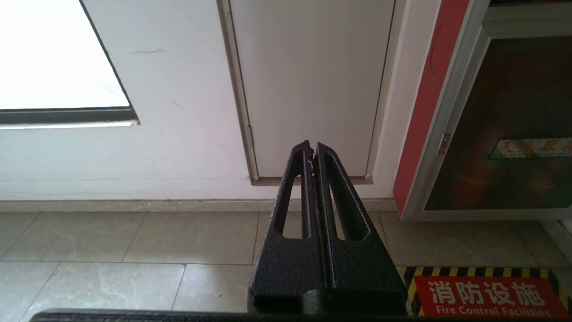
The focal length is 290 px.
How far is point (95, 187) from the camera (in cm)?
144.7
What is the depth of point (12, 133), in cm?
124.1
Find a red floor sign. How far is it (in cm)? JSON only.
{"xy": [487, 297], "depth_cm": 110.3}
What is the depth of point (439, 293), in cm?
113.2
